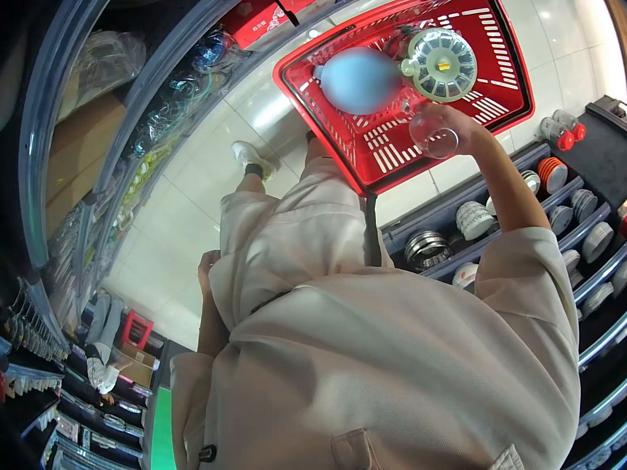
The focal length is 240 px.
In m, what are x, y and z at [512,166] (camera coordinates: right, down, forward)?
(0.292, -0.104, 0.255)

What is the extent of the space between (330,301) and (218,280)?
262mm

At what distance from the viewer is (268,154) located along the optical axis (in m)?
1.130

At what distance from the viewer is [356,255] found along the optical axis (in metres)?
0.366

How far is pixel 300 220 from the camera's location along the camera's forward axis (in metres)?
0.417

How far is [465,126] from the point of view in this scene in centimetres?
31.0

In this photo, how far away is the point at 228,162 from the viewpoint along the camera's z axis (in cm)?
119.3

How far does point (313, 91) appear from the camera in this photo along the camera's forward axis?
45.4 centimetres

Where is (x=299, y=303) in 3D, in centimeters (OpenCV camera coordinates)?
(-1.6, 7.6, 26.2)

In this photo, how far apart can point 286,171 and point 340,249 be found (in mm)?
897

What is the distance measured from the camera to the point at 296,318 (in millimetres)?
251

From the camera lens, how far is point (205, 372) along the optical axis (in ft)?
0.870

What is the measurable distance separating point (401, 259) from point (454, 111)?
3.320 feet

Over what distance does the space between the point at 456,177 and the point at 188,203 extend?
163.5cm

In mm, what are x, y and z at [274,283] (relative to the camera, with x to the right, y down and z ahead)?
(-55, 68, 336)

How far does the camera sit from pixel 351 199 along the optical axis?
0.458m
